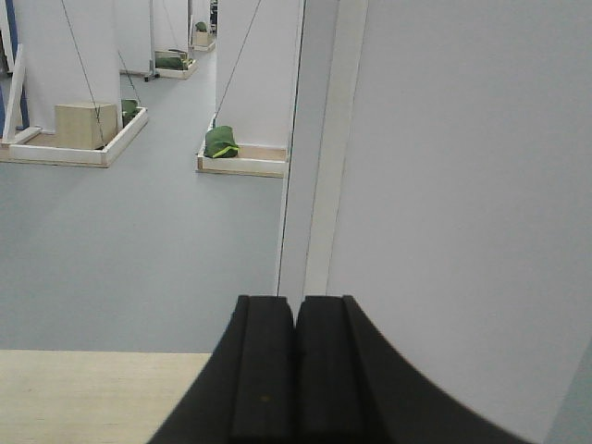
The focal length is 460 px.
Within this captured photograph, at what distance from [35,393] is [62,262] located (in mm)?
1303

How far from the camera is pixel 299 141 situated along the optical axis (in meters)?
0.496

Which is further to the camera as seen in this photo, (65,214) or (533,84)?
(65,214)

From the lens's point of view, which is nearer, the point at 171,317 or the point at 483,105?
the point at 483,105

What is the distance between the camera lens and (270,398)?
0.077m

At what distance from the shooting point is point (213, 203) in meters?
2.863

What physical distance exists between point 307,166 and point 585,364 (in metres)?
0.512

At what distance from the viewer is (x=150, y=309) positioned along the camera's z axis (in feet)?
6.216

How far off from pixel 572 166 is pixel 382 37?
27.9 centimetres

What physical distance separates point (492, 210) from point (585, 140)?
127 millimetres

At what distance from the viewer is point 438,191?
547mm

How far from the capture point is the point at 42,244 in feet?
7.525

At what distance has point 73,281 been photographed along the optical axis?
6.691ft

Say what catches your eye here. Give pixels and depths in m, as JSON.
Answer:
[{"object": "white door jamb", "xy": [318, 139], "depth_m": 0.499}]

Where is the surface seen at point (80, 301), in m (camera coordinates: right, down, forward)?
(-0.883, 0.388, 1.925)

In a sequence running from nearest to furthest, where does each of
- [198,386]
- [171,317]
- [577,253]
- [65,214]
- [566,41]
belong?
[198,386] → [566,41] → [577,253] → [171,317] → [65,214]

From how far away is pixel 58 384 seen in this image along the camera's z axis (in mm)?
1017

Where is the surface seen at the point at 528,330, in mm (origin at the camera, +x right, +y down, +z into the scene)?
(324, 169, 634)
